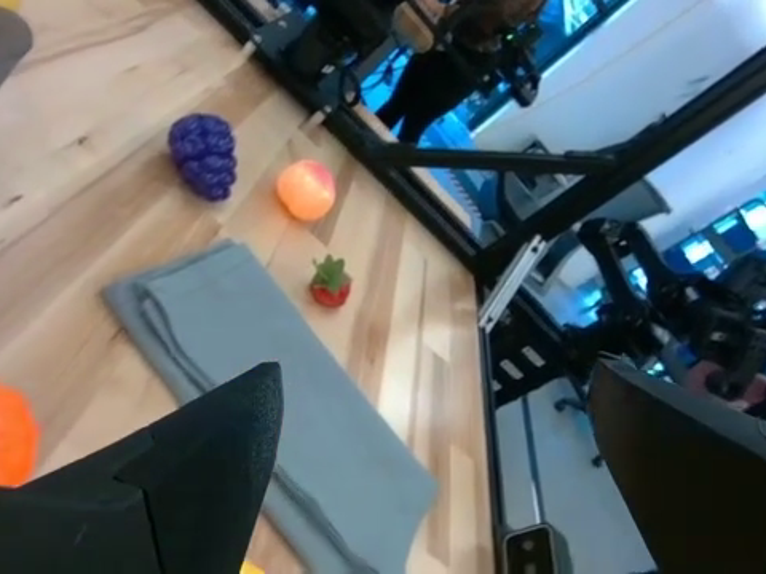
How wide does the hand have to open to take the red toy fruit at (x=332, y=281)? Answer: Around 0.03 metres across.
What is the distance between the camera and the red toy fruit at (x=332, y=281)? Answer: Somewhere near 0.42 metres.
